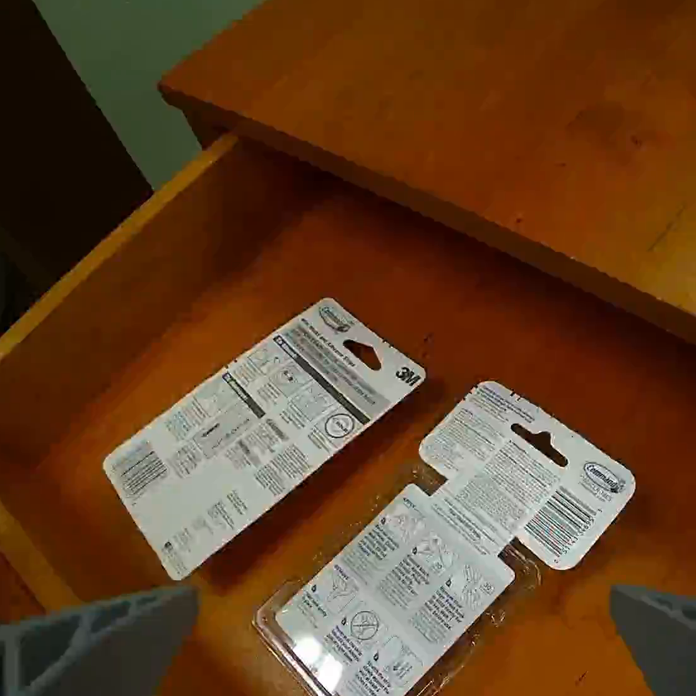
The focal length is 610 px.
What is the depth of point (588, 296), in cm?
37.0
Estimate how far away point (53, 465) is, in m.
0.383
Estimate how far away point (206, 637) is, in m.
0.315
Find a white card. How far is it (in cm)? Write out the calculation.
Pixel: (231, 448)
Edge pixels: (136, 524), (373, 333)
Span in pixels = √((373 - 136)² + (524 - 333)²) = 304 px
Actual span ≈ 17.1 cm
Distance = focal length × actual span / span in pixels = 610 × 17.1 / 304 = 34.3 cm
